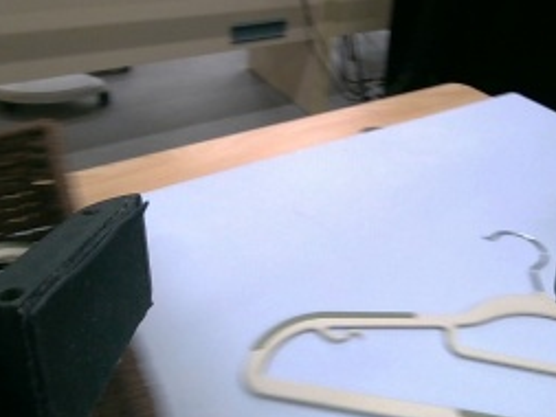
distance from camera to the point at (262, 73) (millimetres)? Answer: Depth: 2178 mm.
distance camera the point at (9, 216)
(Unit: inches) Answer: Approximately 13.3 in.
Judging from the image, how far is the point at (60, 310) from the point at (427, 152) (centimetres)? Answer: That's roughly 52.1 cm.
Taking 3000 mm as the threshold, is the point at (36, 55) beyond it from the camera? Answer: No
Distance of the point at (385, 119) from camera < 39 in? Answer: Yes
